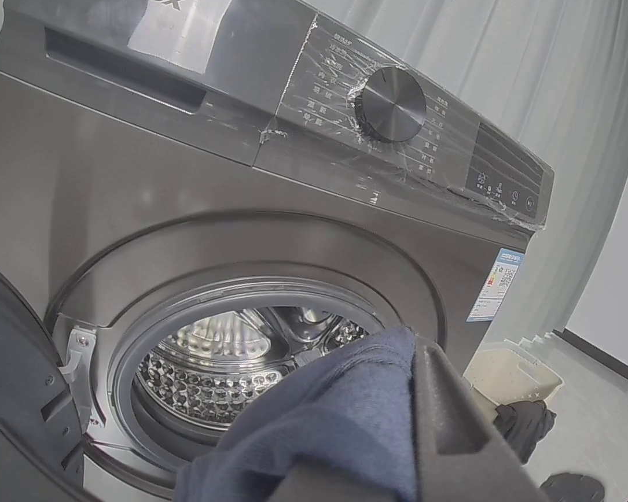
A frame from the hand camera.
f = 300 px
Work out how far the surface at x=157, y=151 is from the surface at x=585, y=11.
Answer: Looks like 1.837m.
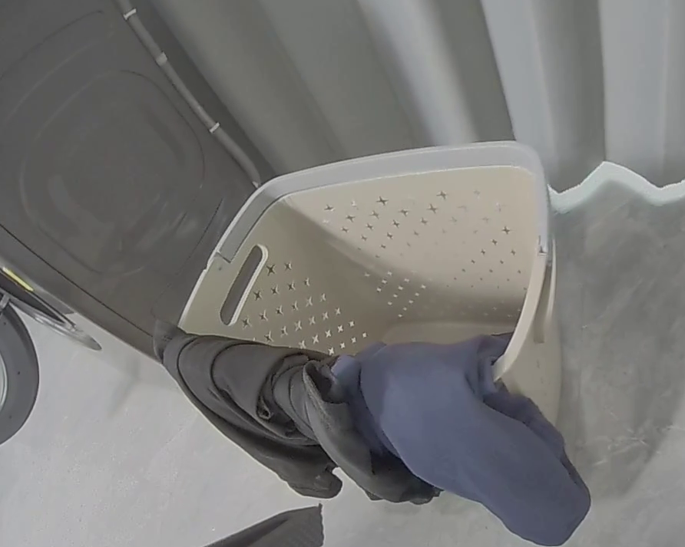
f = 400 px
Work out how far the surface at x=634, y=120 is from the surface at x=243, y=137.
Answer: Looks like 0.770m.
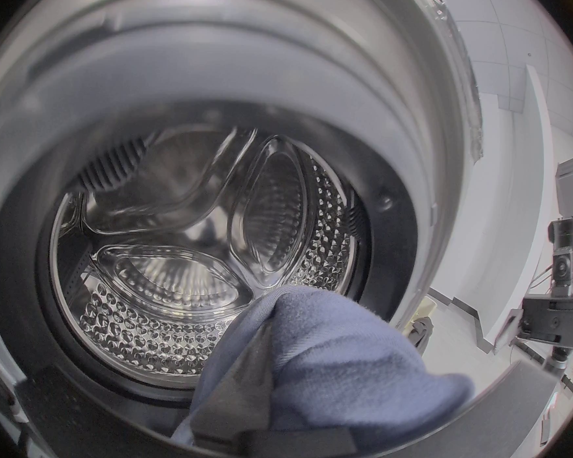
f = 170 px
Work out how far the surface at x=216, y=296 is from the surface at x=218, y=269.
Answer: Looks like 0.071m.
